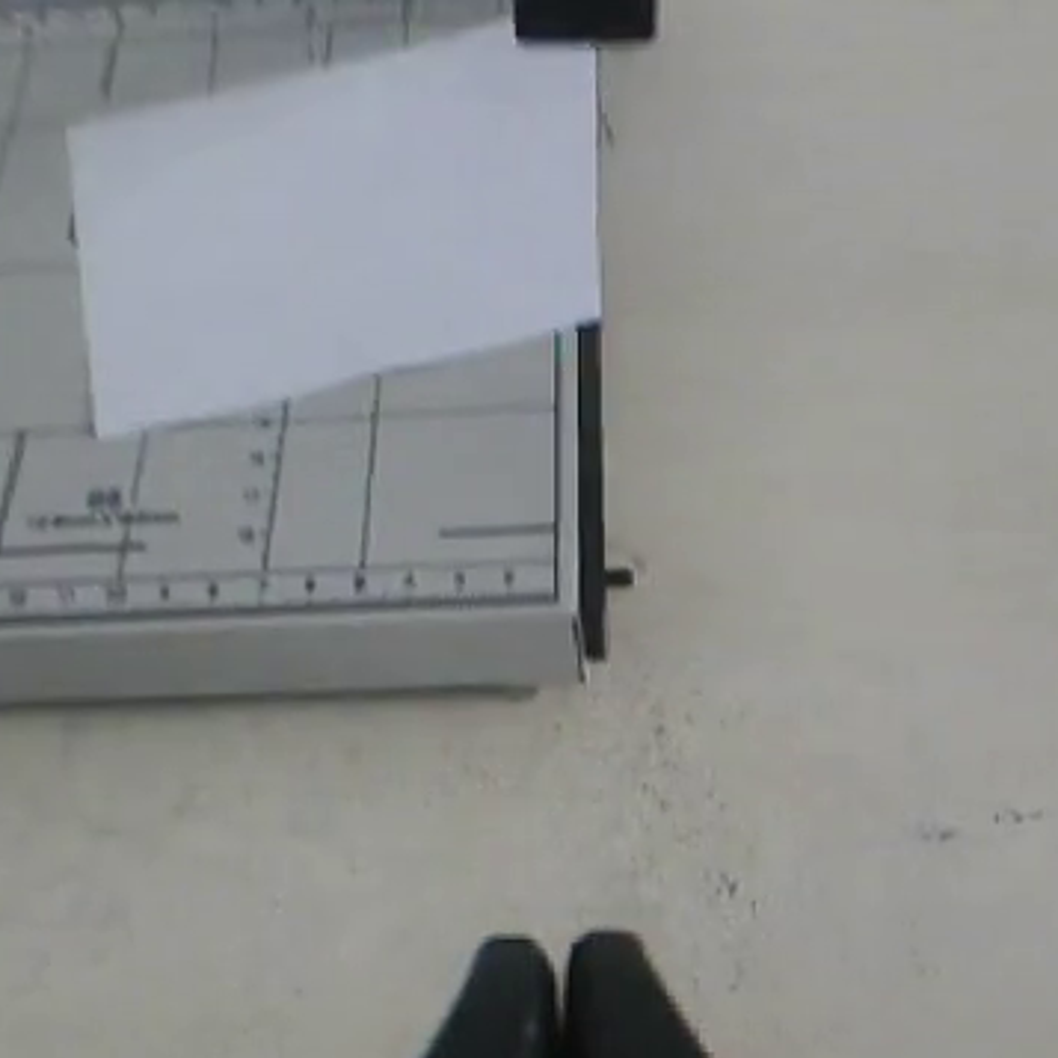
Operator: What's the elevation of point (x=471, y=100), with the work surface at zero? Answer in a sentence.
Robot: It's 3.7 cm up.
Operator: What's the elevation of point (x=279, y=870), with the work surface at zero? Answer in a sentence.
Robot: It's 0.0 cm up.
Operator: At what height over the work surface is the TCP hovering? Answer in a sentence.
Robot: The tips are 15.9 cm up.
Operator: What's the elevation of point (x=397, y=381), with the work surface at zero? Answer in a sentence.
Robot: Its height is 3.7 cm.
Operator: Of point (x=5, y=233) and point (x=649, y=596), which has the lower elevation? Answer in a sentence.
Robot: It's point (x=649, y=596).
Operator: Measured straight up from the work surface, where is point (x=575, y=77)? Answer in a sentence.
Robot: It's 3.7 cm up.
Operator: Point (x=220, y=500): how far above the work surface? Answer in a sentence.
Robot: Its height is 3.7 cm.
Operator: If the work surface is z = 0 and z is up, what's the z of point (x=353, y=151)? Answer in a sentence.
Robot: It's 3.7 cm up.
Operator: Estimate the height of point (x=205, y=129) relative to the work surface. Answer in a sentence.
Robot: It's 3.7 cm up.
